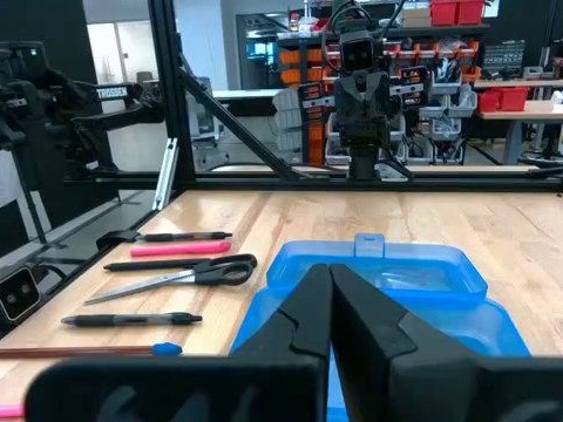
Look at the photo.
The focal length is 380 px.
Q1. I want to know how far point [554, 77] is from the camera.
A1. 344.0cm

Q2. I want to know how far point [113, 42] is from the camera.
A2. 410.4cm

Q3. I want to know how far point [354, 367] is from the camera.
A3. 7.6cm

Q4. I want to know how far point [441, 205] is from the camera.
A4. 62.4cm

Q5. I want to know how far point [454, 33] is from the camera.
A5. 189.0cm

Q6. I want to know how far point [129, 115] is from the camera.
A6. 76.3cm

